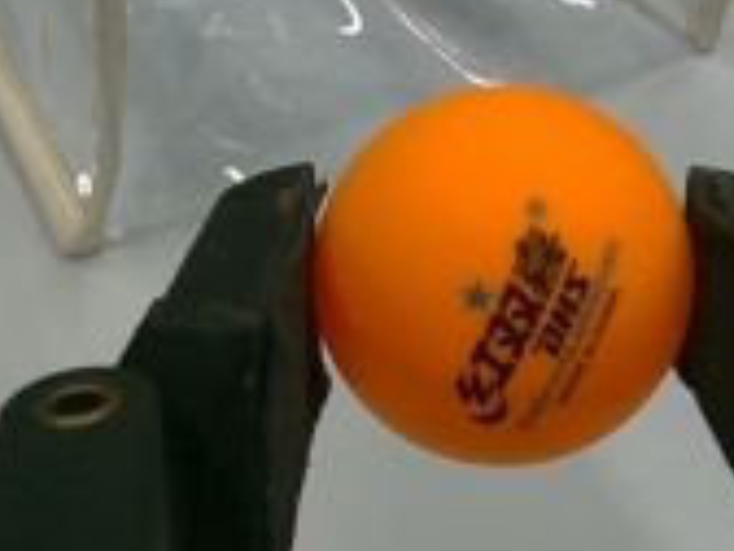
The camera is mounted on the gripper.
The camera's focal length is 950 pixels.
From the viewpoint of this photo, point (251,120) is 30 centimeters away.
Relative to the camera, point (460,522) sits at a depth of 22 centimeters.
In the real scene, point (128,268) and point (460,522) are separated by 11 centimeters, point to point.
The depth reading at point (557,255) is 7 centimeters.
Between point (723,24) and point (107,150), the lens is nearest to point (107,150).
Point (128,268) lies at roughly 26 centimeters from the camera.
